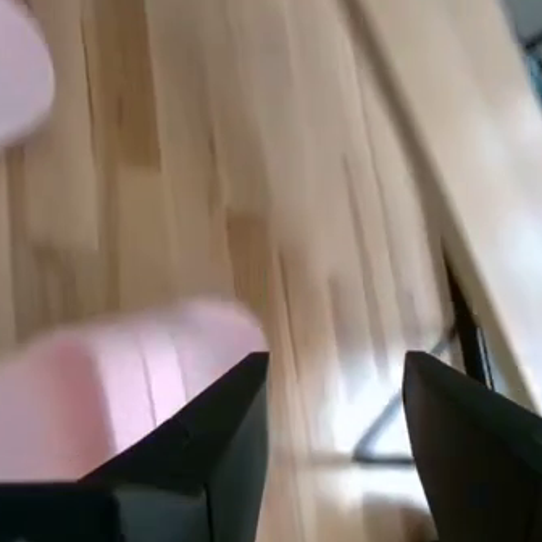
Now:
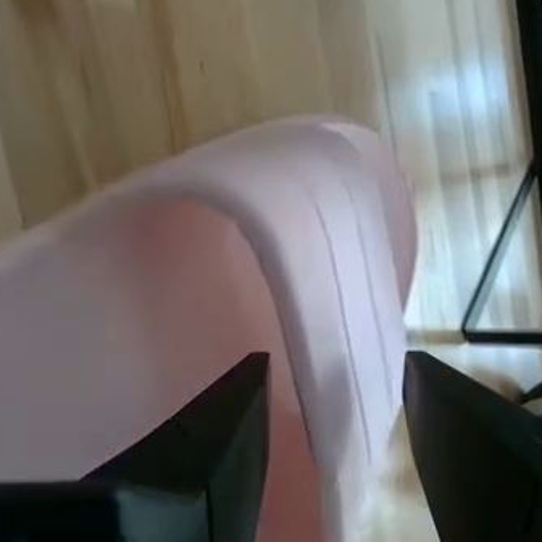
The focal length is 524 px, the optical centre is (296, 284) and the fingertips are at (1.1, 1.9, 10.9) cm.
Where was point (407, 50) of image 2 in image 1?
[309, 250]
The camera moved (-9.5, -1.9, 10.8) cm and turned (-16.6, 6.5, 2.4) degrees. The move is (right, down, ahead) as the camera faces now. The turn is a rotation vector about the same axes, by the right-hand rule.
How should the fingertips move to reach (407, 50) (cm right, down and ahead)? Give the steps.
Match in image 1: (309, 250)
Lens distortion: small
Corrected for the turn = (309, 250) rotated by (16.6, -6.5, -2.4) degrees = (243, 90)
Parallax in x = 243 - 407 = -164 px
Pixels from centre = 243 - 296 = -53 px
Depth = (focal length * move right - pixels from centre * move ahead) / parallax = (524 * (-9.5) - (-53) * 10.8) / (-164) = (-4978 - (-572.4)) / (-164) = -4405.6 / (-164) = 26.9 cm
Right of the camera = (x - centre x) * depth / focal length = (407 - 296) * 26.9 / 524 = 5.7 cm
Down from the camera = (y - centre y) * depth / focal length = (50 - 284) * 26.9 / 524 = -12.0 cm
Offset = (right, down, depth) - fingertips = (5.7, -12.0, 26.9) - (1.1, 1.9, 10.9) = (4.6, -13.9, 16.0) cm
Is that point where the fingertips would close? no
